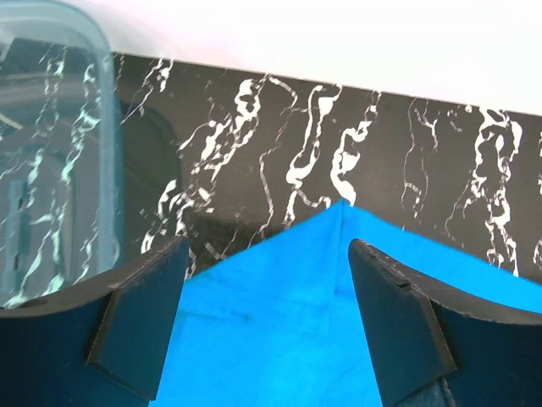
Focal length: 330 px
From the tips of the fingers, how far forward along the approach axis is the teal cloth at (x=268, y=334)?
13 mm

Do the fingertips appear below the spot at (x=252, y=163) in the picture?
yes

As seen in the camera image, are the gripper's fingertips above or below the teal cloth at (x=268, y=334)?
above

